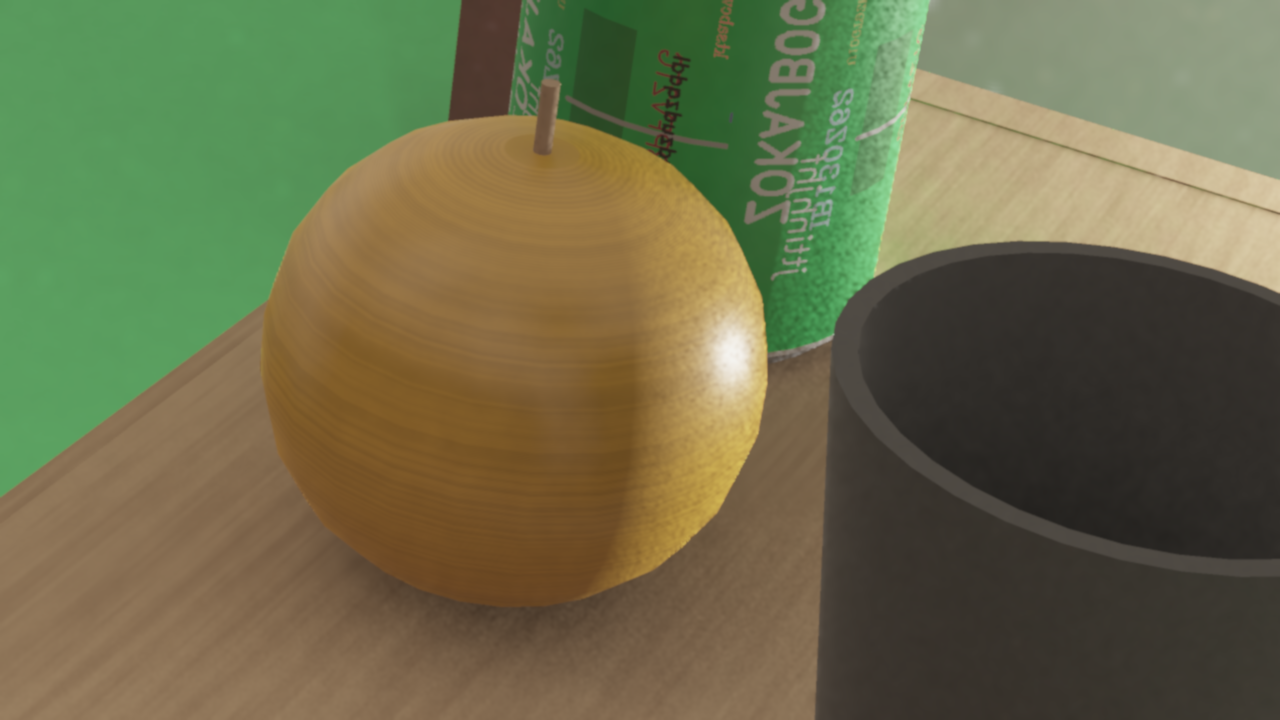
Prompt: Check whether the spot at pixel (765, 285) lies at a greater depth than the spot at pixel (459, 266). Answer in JSON.
Response: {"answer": true}

Prompt: Estimate how far the spot at pixel (742, 152) lies from the spot at pixel (288, 149) in the physical scene. Measure in inches. Answer in JSON.
Response: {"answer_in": 115.9}

Prompt: How far is the spot at pixel (440, 146) away from the spot at pixel (128, 538) in inches? Answer in JSON.
Response: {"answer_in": 2.9}

Prompt: The spot at pixel (742, 152) or the spot at pixel (183, 206), which one's closer? Answer in JSON.
Response: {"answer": "spot at pixel (742, 152)"}

Prompt: Give the range difference of the spot at pixel (288, 149) relative to the spot at pixel (128, 538). Measure in inches. Answer in JSON.
Response: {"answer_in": 115.9}

Prompt: Could you estimate how far the spot at pixel (440, 146) is from the camera in inches? Answer in JSON.
Response: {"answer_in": 15.0}

Prompt: Tell me the distance between the spot at pixel (459, 266) and the spot at pixel (765, 285). Measure in inches. Answer in JSON.
Response: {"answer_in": 4.0}

